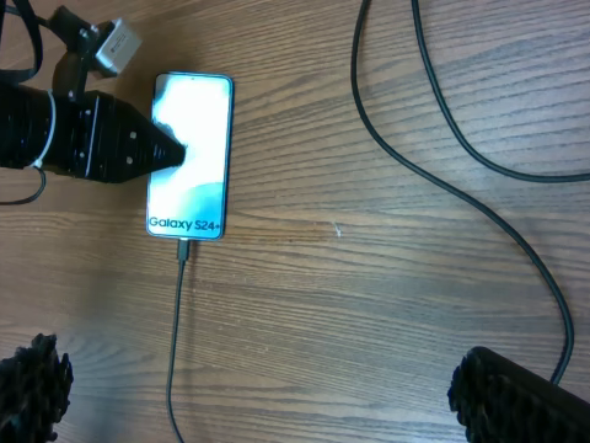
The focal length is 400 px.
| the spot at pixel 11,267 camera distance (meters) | 0.550 |
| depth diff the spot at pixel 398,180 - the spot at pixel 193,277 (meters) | -0.089 |
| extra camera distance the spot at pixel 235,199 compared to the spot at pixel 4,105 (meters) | 0.134 |
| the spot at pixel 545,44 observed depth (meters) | 0.282 |
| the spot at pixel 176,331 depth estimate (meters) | 0.427 |
